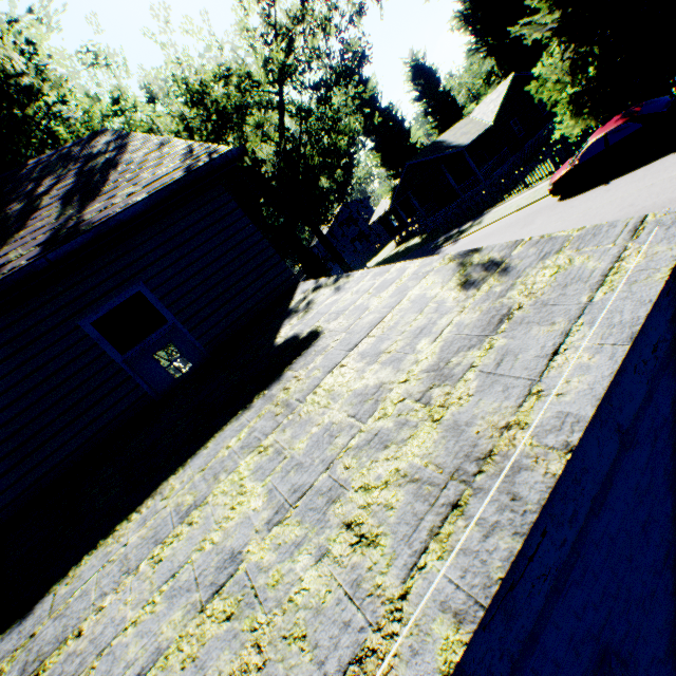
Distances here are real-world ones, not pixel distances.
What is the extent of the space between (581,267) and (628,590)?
1623mm

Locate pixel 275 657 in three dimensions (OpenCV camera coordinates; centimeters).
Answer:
(-22, 114, 120)

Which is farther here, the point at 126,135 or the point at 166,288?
the point at 126,135

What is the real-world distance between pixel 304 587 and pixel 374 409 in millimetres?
949

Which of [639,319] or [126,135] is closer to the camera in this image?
[639,319]

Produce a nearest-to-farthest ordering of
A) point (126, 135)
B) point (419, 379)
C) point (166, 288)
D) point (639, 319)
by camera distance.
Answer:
point (639, 319), point (419, 379), point (166, 288), point (126, 135)

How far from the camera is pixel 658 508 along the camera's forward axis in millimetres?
1650

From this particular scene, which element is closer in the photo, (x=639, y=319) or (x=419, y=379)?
(x=639, y=319)

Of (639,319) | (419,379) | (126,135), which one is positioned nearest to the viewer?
(639,319)

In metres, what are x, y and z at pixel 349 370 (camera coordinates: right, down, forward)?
(0.08, 0.25, 2.58)

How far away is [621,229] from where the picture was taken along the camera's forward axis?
6.81 feet

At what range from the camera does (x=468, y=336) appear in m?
2.08

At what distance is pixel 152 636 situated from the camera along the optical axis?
1589 millimetres

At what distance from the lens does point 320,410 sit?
235 centimetres

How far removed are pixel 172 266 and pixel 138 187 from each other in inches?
57.0

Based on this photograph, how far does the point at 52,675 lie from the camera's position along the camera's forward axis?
1.75m

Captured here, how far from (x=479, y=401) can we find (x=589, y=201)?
15.2 meters

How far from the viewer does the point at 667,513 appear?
1675mm

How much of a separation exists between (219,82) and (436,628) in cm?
1646

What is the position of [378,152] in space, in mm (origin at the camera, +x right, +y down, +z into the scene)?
(4891, -22297, 40656)

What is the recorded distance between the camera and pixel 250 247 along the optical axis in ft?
19.7

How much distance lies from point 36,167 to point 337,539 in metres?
11.6

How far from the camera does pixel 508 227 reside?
17.1 meters
